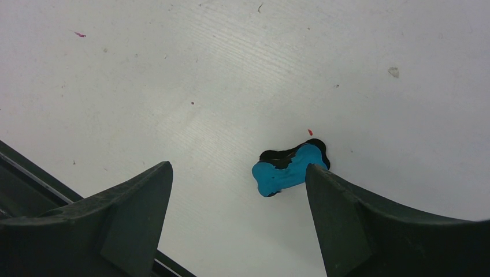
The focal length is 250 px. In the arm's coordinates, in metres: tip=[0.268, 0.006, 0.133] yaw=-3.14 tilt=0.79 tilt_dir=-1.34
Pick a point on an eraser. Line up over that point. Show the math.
Eraser: at (289, 169)
Spot straight below the gripper: (266, 142)
Error right in the picture ≈ 0.025 m
Error up in the picture ≈ -0.023 m
Picture right, in the arm's axes = (cos(yaw), sin(yaw)) = (cos(-3.14), sin(-3.14)) = (-1.000, -0.002)
Picture up, in the arm's axes = (-sin(yaw), cos(yaw)) = (0.002, -1.000)
Move = error right × picture right + error up × picture up = 0.025 × (-1.000, -0.002) + (-0.023) × (0.002, -1.000) = (-0.025, 0.023) m
New position = tip + move = (0.268, 0.006) + (-0.025, 0.023) = (0.243, 0.029) m
Distance to move = √((-0.025)² + 0.023²) = 0.034 m
Lined up to begin with (within 0.02 m)? 0.034 ≥ 0.02, so no
